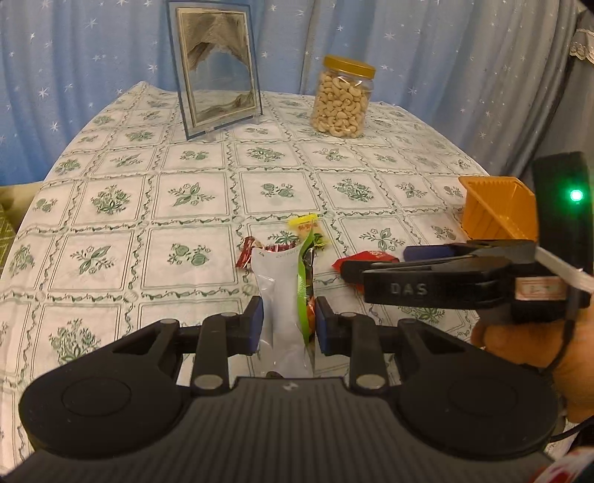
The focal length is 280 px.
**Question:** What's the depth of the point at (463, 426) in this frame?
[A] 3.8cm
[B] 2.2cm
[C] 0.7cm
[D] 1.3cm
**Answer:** [A]

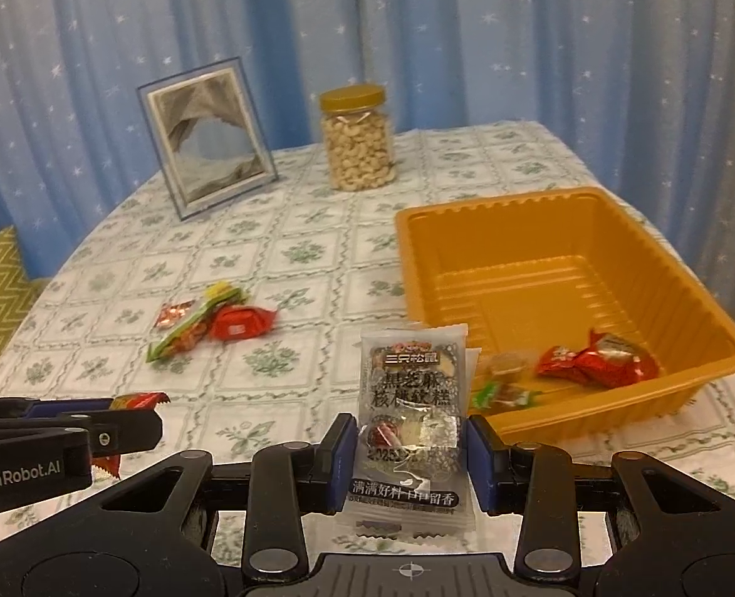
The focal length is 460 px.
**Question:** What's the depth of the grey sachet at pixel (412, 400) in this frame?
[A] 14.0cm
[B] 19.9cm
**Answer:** [A]

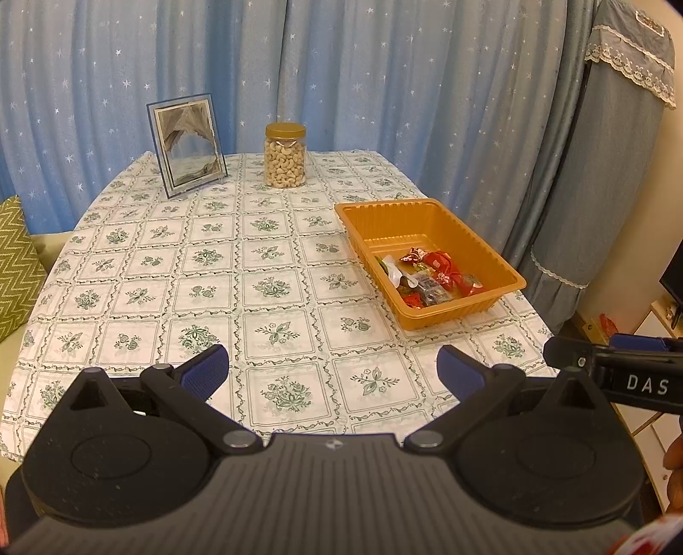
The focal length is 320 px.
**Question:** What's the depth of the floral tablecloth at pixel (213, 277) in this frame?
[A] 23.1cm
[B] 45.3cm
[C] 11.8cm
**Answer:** [B]

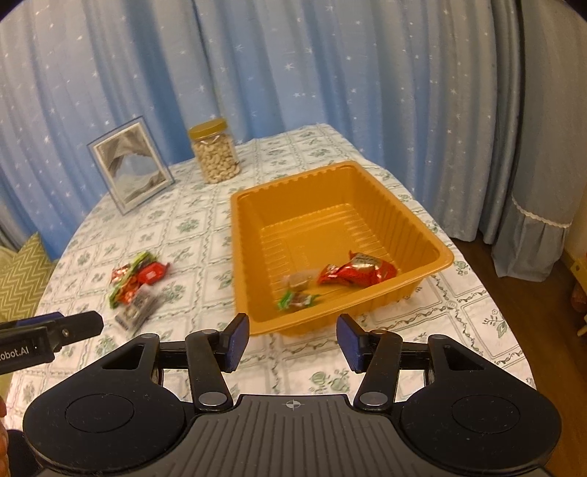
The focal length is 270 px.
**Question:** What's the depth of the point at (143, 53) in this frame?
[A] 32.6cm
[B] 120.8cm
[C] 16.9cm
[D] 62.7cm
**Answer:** [D]

